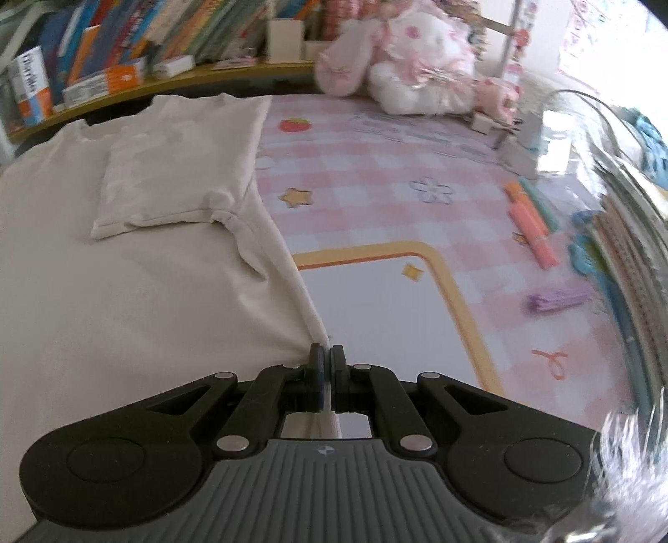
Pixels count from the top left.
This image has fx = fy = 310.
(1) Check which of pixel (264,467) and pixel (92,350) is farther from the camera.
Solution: Depth comparison of pixel (264,467) and pixel (92,350): the farther is pixel (92,350).
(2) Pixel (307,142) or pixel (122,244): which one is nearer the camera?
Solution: Between pixel (122,244) and pixel (307,142), the nearer to the camera turns out to be pixel (122,244).
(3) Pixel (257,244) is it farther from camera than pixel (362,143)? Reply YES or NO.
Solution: NO
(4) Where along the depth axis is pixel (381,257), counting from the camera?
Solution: The estimated depth of pixel (381,257) from the camera is 21.8 centimetres.
